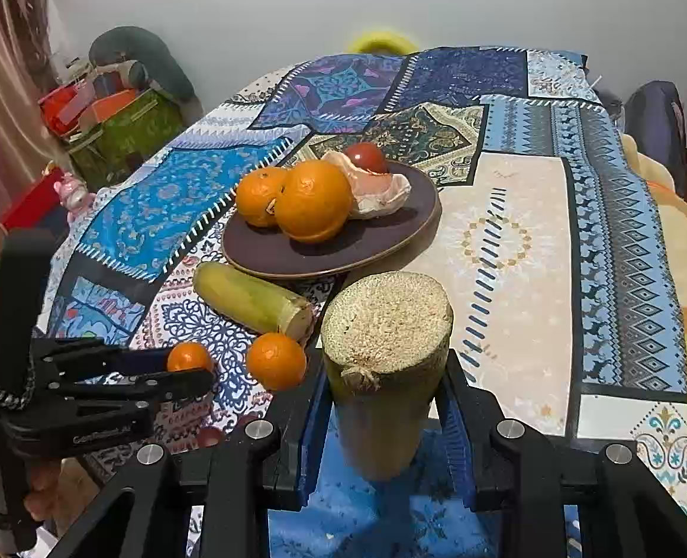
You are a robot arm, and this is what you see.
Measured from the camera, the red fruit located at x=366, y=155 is 12.9 in away.
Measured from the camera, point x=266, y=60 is 51.0 in away.
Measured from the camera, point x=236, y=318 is 10.0 in away.
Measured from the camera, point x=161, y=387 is 7.3 in away.
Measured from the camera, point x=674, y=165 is 32.9 in away.
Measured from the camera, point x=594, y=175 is 10.7 in away.
